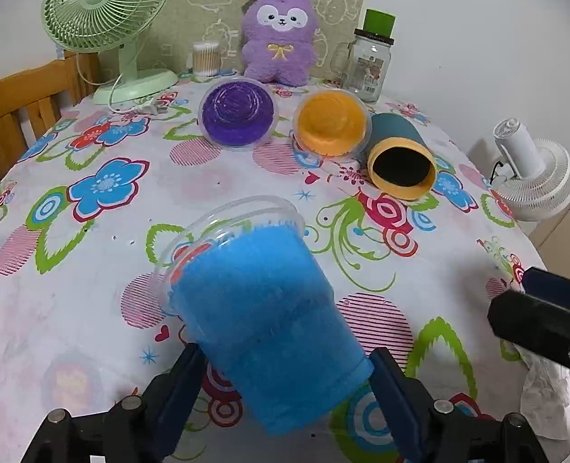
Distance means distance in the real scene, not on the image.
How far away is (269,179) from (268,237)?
15.3 cm

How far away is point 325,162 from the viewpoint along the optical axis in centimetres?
27.9

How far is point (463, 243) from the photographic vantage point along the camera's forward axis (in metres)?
0.224

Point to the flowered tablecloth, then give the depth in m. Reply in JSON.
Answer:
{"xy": [79, 285], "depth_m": 0.148}

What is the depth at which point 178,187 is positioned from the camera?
225 mm

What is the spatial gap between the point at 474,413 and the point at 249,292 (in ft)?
0.529

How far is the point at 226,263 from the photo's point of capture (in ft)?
0.309

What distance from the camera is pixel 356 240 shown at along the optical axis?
0.668 feet

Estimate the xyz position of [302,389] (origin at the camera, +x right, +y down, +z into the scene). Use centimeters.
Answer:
(0.6, 5.3, 8.2)

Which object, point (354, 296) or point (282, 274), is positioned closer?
point (282, 274)

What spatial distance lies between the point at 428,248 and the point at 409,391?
0.162 m

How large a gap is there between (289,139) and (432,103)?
21.27 inches

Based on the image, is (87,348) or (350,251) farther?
(350,251)

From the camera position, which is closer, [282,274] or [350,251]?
[282,274]

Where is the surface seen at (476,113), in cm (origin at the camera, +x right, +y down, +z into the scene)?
(54.0, -36.4, 60.9)

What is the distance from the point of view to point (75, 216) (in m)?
0.191

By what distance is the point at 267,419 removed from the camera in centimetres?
8.3

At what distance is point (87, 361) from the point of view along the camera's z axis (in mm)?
115
